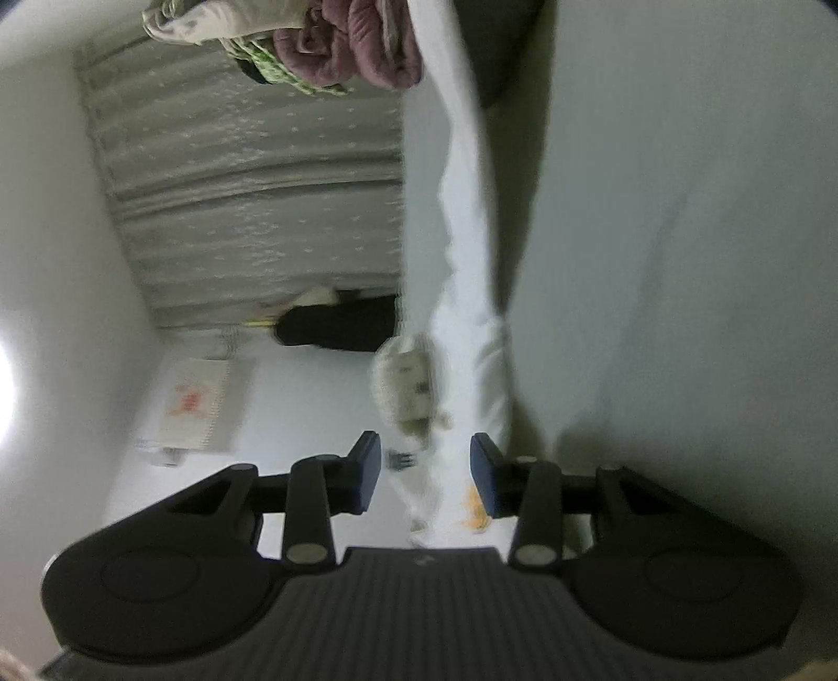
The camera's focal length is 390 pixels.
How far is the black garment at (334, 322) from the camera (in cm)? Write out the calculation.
Actual span: about 32.8 cm
Opposite edges: (334, 305), (336, 349)
Apparent span = sqrt((336 - 334)^2 + (349 - 305)^2) = 44 px
Depth = focal length * actual span / apparent span = 390 * 32.8 / 44 = 290.7 cm
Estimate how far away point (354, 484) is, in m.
0.10
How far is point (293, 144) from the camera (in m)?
2.06
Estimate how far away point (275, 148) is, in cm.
205.3
